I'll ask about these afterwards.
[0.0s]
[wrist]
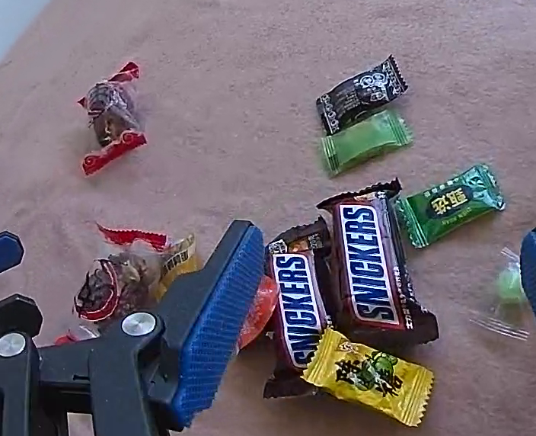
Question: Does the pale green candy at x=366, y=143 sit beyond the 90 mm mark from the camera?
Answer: yes

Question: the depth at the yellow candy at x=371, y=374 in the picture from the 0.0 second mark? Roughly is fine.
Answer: 166 mm

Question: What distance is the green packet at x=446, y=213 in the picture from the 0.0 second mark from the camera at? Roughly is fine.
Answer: 197 mm

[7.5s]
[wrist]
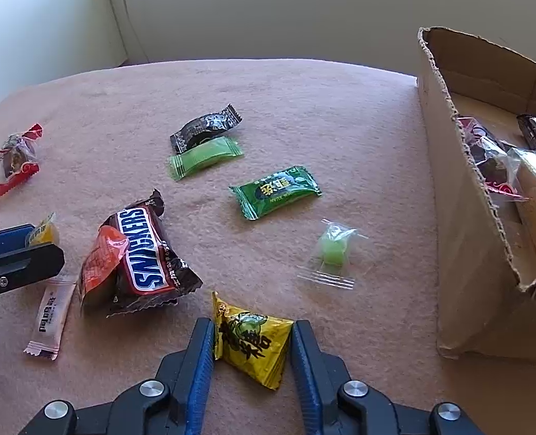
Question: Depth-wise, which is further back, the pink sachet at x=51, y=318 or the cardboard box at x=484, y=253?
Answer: the pink sachet

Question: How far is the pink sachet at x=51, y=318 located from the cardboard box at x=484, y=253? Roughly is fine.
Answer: 186 mm

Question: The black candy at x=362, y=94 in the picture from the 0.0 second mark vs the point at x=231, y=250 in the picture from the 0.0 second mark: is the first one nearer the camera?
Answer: no

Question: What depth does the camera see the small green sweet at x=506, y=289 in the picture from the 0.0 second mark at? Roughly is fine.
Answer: 169 mm

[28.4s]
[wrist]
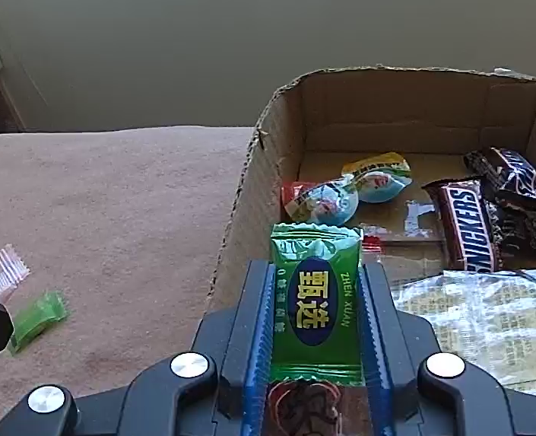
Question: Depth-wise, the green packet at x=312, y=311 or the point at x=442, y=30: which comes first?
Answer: the green packet at x=312, y=311

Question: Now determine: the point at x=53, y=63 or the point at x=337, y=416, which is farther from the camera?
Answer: the point at x=53, y=63

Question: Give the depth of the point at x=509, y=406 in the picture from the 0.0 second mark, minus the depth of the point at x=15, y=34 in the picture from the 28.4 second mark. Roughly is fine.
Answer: -583 mm

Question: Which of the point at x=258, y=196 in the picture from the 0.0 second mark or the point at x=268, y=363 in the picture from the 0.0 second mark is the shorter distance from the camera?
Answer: the point at x=268, y=363 in the picture from the 0.0 second mark

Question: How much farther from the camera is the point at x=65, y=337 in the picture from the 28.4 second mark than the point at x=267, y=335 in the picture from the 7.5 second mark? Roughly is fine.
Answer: 137 mm

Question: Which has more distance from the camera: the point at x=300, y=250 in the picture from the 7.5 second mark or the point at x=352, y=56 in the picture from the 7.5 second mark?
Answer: the point at x=352, y=56 in the picture from the 7.5 second mark

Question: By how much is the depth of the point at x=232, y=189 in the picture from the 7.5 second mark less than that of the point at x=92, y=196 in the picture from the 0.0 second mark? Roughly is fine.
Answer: 135 mm

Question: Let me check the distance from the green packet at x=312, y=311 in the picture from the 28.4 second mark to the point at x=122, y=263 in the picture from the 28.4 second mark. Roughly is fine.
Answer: 192 mm

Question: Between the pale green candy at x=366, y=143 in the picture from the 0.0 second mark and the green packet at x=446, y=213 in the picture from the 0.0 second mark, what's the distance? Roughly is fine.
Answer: 58 mm

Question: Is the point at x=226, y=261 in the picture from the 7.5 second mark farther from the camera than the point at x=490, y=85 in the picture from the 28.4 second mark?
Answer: no

